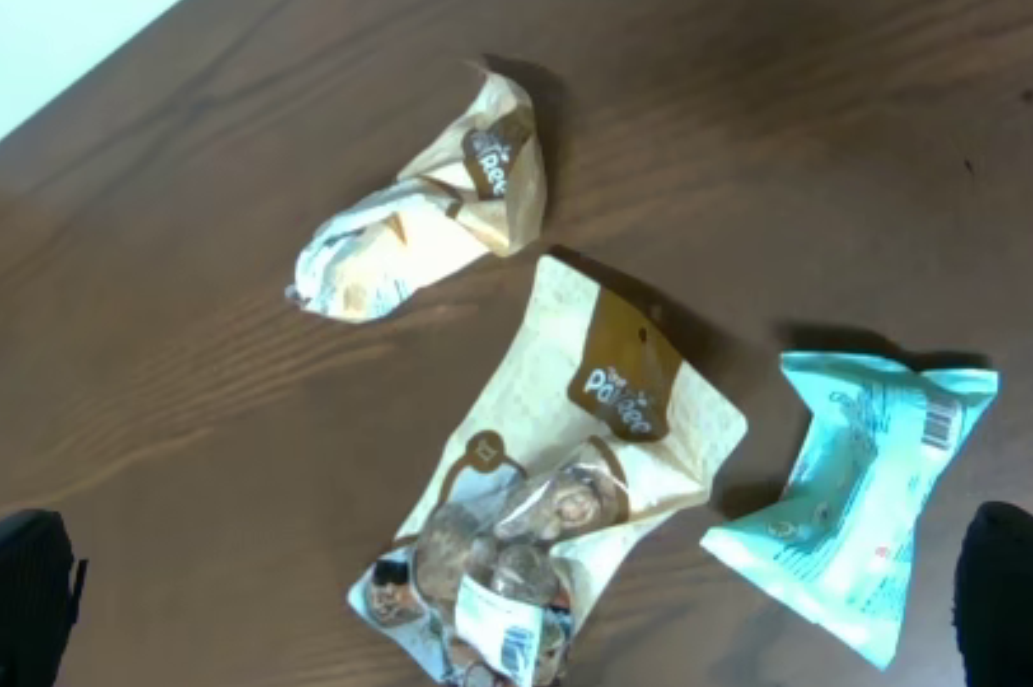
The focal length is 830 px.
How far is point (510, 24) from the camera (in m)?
0.51
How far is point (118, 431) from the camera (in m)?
0.62
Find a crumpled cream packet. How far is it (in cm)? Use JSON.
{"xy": [421, 217], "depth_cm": 45.8}
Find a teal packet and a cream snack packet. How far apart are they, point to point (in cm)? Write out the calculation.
Teal packet: pixel (853, 484), depth ≈ 33.3 cm
Cream snack packet: pixel (571, 471), depth ≈ 39.5 cm
Offset across the image ≈ 10.7 cm
Depth offset = 39.5 − 33.3 = 6.2 cm
Distance = √(offset across the image² + depth offset²) = √(10.7² + 6.2²) = 12.4 cm
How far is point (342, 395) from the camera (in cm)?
52.2
